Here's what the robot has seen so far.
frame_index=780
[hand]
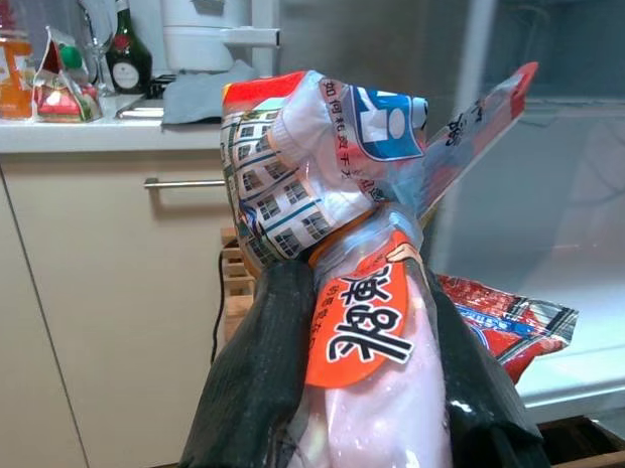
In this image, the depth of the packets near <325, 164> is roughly 8.1 centimeters.
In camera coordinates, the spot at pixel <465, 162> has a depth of 9.5 centimeters.
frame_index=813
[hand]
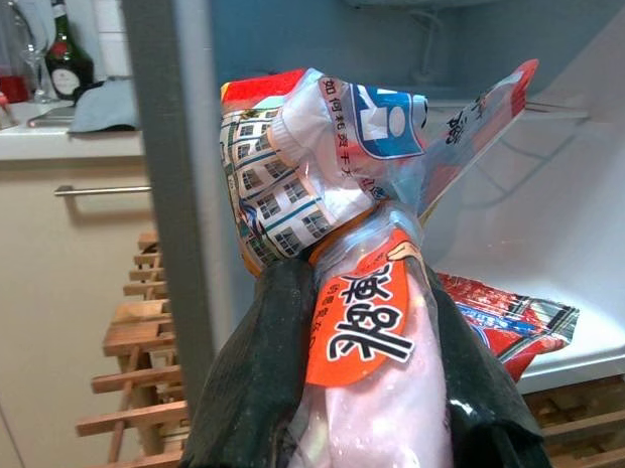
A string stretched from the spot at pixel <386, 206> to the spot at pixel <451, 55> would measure 56.3 centimeters.
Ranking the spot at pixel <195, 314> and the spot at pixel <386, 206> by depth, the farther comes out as the spot at pixel <195, 314>.
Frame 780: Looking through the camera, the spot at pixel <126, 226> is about 62.7 centimeters away.
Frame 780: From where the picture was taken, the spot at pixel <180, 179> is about 61.4 centimeters away.
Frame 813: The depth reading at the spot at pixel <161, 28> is 17.0 centimeters.
